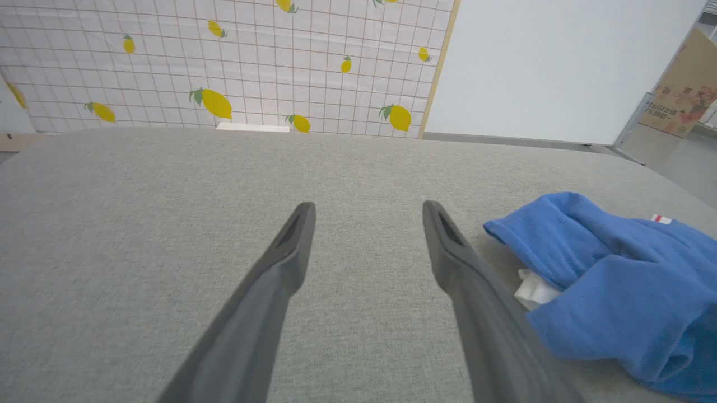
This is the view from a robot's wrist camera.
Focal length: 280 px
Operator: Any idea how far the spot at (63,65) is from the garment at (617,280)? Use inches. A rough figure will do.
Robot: It's about 42 in.
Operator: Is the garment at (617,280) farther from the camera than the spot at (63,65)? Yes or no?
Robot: no
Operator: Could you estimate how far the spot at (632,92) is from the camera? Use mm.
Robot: 1084 mm or so.
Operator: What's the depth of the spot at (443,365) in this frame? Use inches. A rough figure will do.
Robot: It's about 6 in away.
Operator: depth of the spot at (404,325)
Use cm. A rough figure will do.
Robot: It's 18 cm away.
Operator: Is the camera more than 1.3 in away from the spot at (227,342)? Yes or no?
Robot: yes
